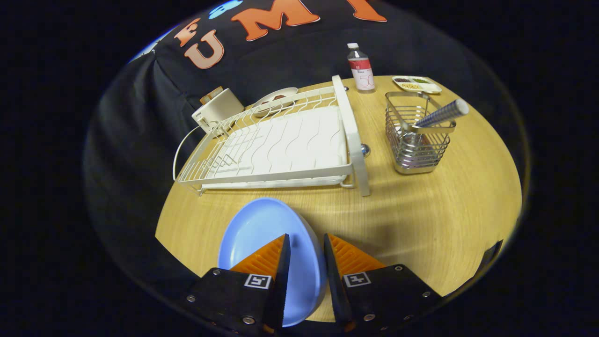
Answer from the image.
> If you stretched a string from pixel <208, 235> straight to pixel <404, 102>, how long would it be? (Unit: cm)
59
> Taking pixel <332, 195> as the closer one, how much farther is pixel <238, 105>? (Unit: cm)
36
> Work out how far pixel <404, 102> is from the camera's viewpoint. (Unit: cm)
30
> Find the distance between pixel <225, 133> and the camera. (Unit: cm)
43
